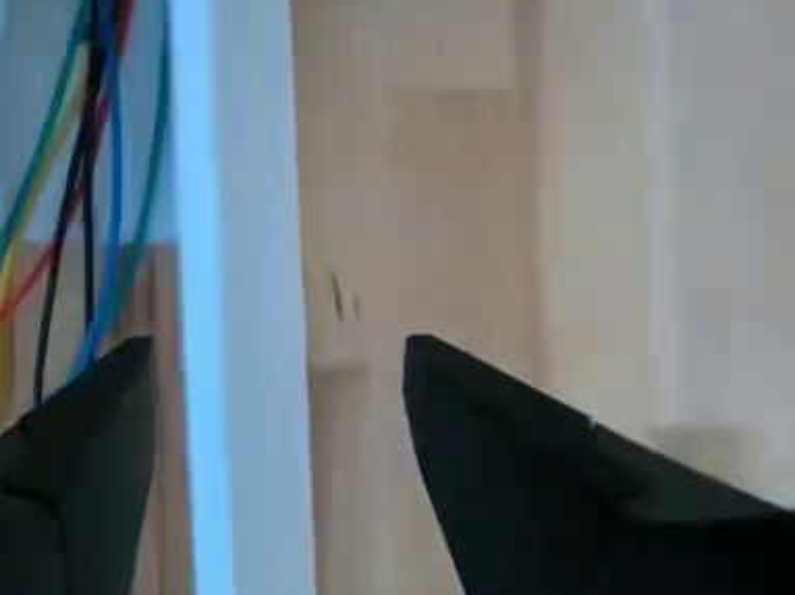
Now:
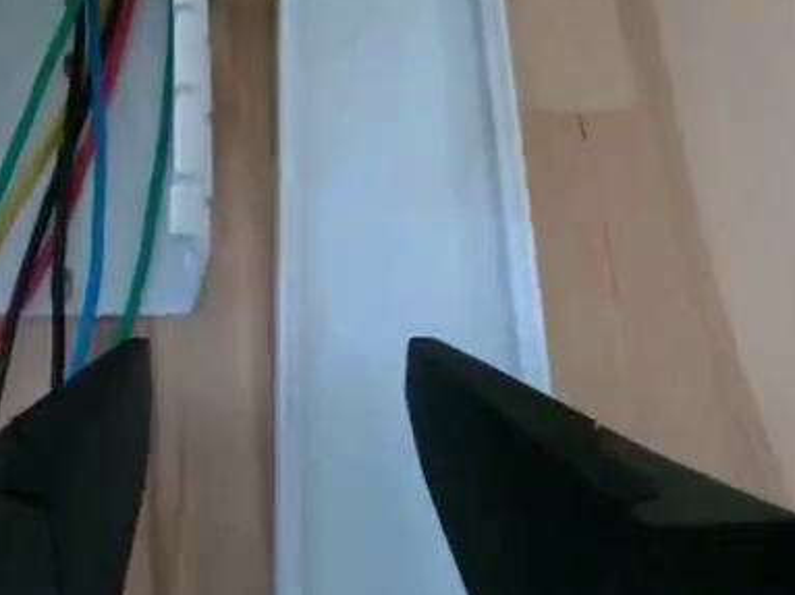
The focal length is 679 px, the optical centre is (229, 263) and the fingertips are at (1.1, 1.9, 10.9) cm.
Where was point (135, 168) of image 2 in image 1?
[143, 124]
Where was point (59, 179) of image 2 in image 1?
[85, 129]
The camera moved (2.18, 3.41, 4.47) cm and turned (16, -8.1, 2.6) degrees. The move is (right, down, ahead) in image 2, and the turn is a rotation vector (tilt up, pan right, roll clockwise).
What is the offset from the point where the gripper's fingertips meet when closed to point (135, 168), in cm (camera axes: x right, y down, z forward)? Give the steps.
In image 1: (143, 124)
Lens distortion: small
Corrected for the turn = (143, 124) rotated by (-16, 8.1, -2.6) degrees = (239, 318)
Shift in y = 318 - 168 = 150 px
Pixels from centre = 318 - 263 = 55 px
Depth = (focal length · move down - pixels from centre · move ahead) / shift = (679 · 3.41 - 55 · 4.47) / 150 = (2315.39 - 245.85) / 150 = 2069.54 / 150 = 13.8 cm
Right of the camera = (x - centre x) · depth / focal length = (135 - 229) · 13.8 / 679 = -1.9 cm
Down from the camera = (y - centre y) · depth / focal length = (168 - 263) · 13.8 / 679 = -1.9 cm
Offset = (right, down, depth) - fingertips = (-1.9, -1.9, 13.8) - (1.1, 1.9, 10.9) = (-3.0, -3.8, 2.9) cm
Would closing now pinch that exact spot? no
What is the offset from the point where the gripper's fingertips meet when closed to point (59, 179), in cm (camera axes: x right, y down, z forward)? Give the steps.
In image 1: (85, 129)
Lens distortion: small
Corrected for the turn = (85, 129) rotated by (-16, 8.1, -2.6) degrees = (183, 326)
Shift in y = 326 - 179 = 147 px
Pixels from centre = 326 - 263 = 63 px
Depth = (focal length · move down - pixels from centre · move ahead) / shift = (679 · 3.41 - 63 · 4.47) / 147 = (2315.39 - 281.61) / 147 = 2033.78 / 147 = 13.8 cm
Right of the camera = (x - centre x) · depth / focal length = (59 - 229) · 13.8 / 679 = -3.5 cm
Down from the camera = (y - centre y) · depth / focal length = (179 - 263) · 13.8 / 679 = -1.7 cm
Offset = (right, down, depth) - fingertips = (-3.5, -1.7, 13.8) - (1.1, 1.9, 10.9) = (-4.6, -3.6, 2.9) cm
Would closing now pinch that exact spot? no
